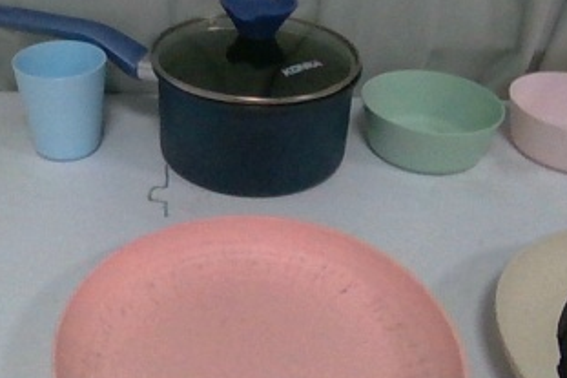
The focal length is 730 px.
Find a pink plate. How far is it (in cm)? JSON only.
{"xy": [261, 373], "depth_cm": 43.0}
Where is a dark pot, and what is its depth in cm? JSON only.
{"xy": [285, 81], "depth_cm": 55.5}
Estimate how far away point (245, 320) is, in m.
0.467
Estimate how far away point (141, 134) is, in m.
0.667
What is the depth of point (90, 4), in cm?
65.5
